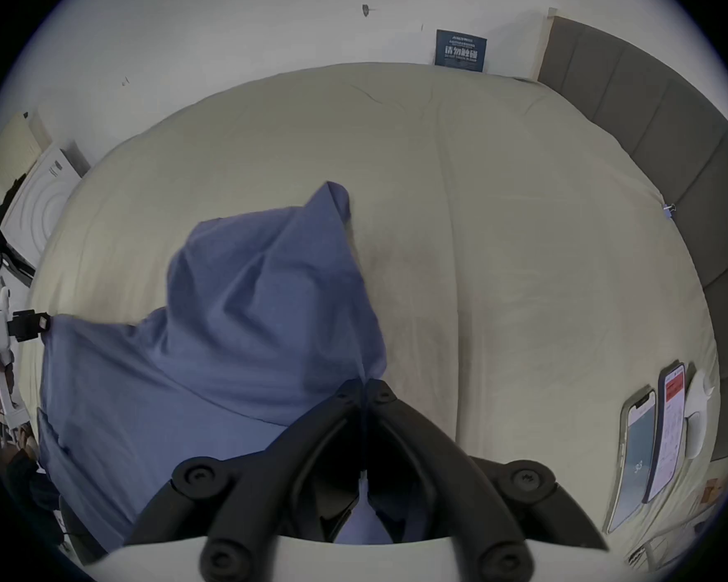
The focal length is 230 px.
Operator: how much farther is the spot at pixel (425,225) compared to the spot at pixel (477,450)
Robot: 6.3 centimetres
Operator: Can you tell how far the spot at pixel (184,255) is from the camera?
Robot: 17.0 centimetres
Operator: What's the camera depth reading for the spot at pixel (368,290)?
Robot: 15.3 centimetres
